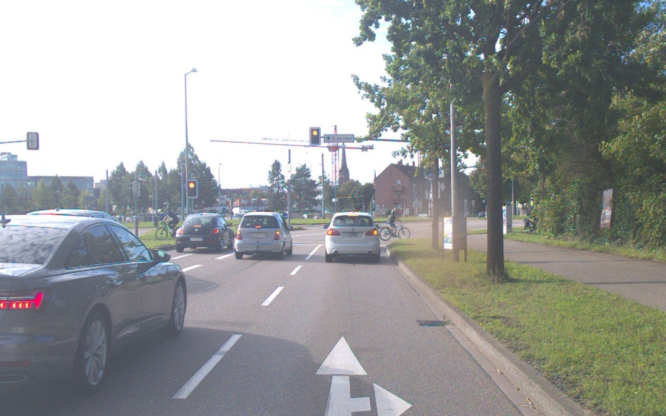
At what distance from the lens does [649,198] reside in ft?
59.1

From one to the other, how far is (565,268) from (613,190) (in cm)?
637

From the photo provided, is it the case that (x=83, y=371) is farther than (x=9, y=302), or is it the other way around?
(x=83, y=371)

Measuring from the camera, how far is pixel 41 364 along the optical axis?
4859 mm

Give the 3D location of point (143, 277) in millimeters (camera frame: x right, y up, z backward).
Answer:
(-1937, -679, -7190)

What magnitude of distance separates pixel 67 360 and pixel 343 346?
143 inches

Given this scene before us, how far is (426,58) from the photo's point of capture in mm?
14927

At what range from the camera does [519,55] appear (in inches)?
526

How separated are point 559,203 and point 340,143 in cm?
1607

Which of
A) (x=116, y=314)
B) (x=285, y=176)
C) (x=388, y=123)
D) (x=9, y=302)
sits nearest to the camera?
(x=9, y=302)

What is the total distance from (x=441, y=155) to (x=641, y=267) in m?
9.75

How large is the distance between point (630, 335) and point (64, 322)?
6296 mm

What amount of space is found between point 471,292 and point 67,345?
8.38 metres

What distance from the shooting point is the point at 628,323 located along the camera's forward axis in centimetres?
875

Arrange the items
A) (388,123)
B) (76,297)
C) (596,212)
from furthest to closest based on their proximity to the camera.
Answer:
(388,123), (596,212), (76,297)

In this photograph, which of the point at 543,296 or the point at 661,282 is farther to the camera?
the point at 661,282

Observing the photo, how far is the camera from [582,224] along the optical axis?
78.3 ft

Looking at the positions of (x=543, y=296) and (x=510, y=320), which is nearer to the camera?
(x=510, y=320)

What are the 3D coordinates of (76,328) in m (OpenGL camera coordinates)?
(-2.00, -0.90, -5.49)

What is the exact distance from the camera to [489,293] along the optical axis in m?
12.3

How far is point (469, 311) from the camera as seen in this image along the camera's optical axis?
10.1 meters

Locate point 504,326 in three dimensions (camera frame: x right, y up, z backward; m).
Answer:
(2.14, -1.41, -8.54)

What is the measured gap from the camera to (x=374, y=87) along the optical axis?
22.7 metres
